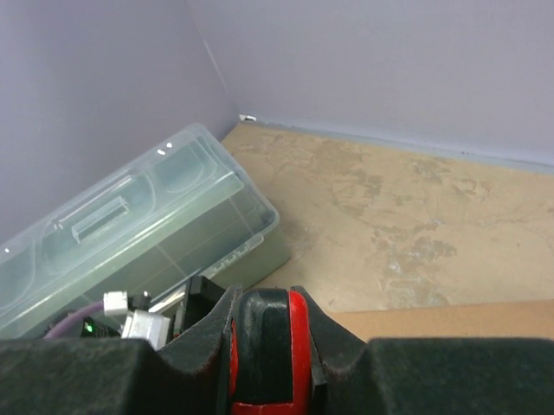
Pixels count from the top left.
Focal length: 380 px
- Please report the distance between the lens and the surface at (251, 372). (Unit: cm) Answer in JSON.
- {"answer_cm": 8.7}
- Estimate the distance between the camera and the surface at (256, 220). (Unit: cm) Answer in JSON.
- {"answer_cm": 53.0}
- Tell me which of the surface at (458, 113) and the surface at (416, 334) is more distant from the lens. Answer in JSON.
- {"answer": "surface at (458, 113)"}
